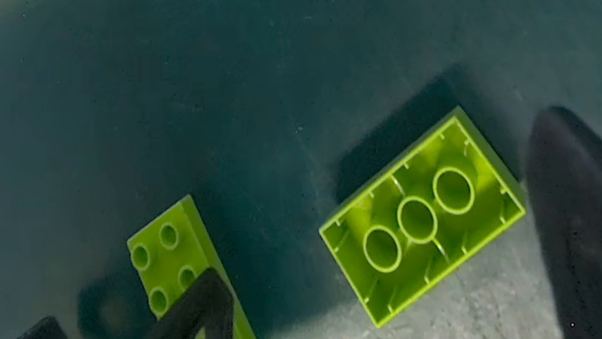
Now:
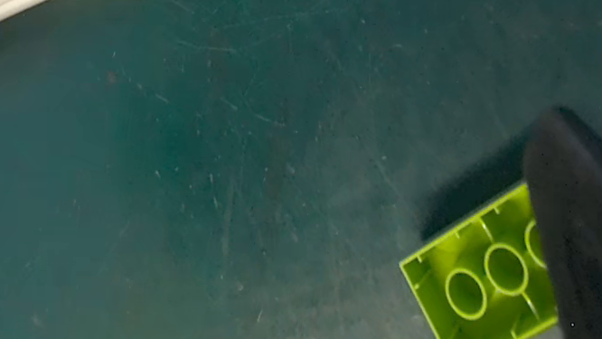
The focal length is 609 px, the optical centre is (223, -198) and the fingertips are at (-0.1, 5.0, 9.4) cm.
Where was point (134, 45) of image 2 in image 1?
[42, 48]
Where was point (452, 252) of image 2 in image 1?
[367, 211]
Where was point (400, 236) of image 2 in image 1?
[318, 202]
